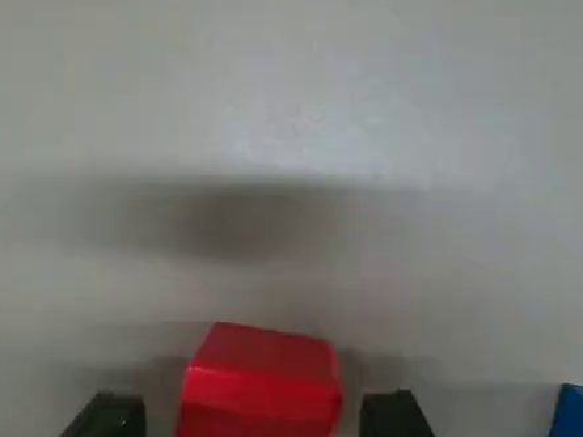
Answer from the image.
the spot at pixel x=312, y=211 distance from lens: 195 millimeters
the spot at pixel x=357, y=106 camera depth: 192 millimeters
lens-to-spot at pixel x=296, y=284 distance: 197 millimeters
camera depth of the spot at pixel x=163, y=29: 189 millimeters
